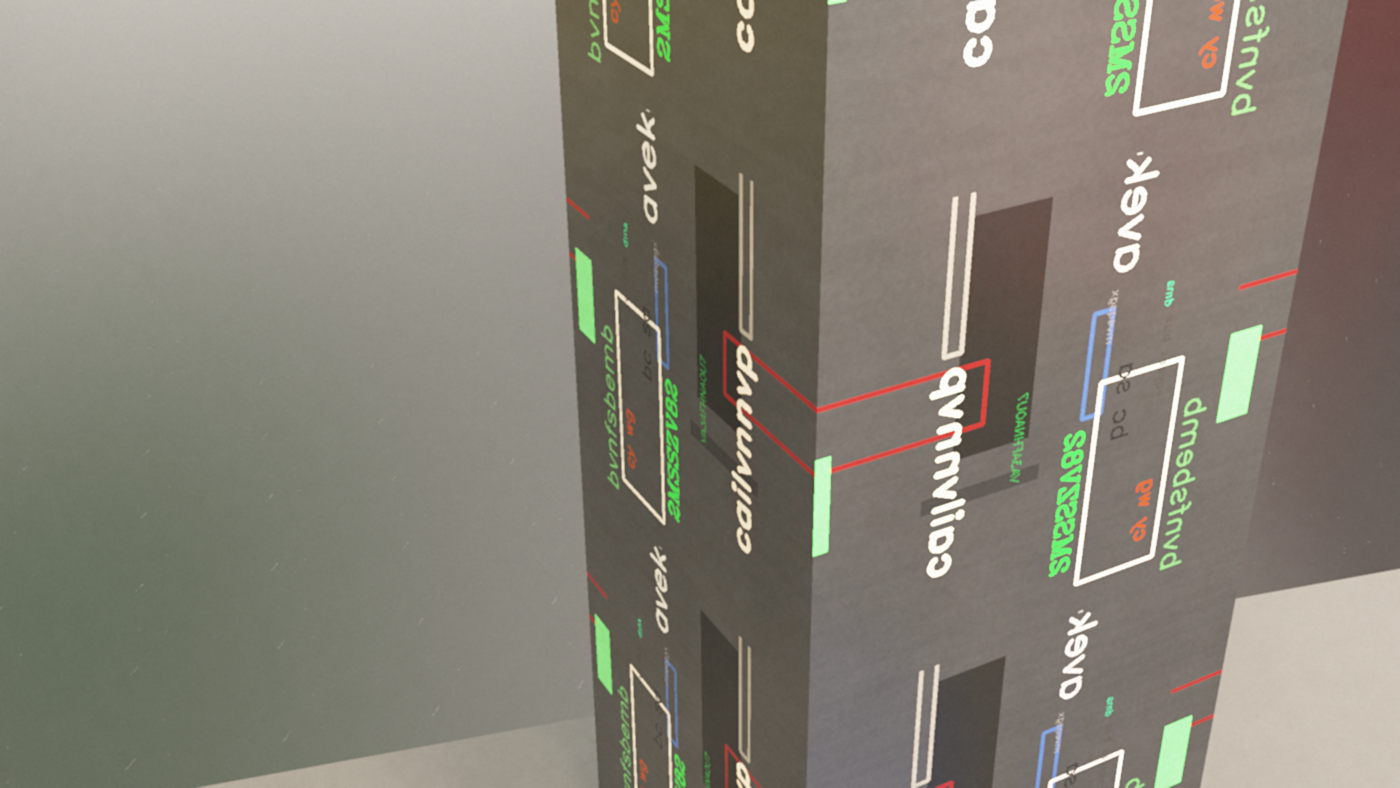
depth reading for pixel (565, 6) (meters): 0.2
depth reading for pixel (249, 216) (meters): 2.8
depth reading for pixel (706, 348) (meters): 0.2
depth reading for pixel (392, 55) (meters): 3.5
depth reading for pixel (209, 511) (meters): 2.0
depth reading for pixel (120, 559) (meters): 1.9
